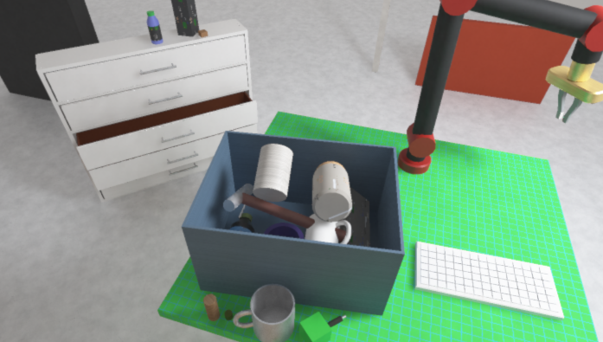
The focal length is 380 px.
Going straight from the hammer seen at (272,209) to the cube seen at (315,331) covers 0.260 m.
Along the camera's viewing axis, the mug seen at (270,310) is 0.795 m out.
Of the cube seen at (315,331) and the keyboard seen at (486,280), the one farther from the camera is the keyboard.
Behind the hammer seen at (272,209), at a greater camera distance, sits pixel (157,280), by 0.836 m.
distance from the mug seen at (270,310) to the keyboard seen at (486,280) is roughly 0.486 m
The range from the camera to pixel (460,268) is 0.873 m.
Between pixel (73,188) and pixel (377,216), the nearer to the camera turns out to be pixel (377,216).
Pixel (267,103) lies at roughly 2.761 m from the camera.
